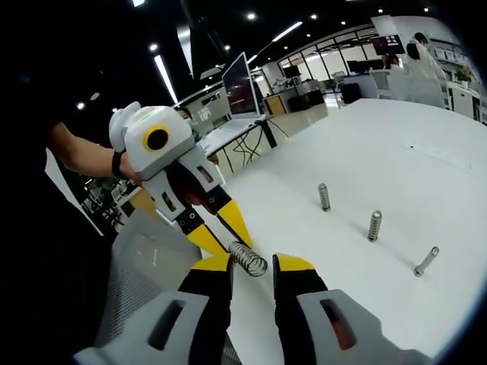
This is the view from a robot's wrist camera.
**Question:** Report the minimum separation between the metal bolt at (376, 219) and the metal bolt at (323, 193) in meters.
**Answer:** 0.095

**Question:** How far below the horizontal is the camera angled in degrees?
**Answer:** 27

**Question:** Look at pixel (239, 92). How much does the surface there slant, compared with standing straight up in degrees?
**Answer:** 11

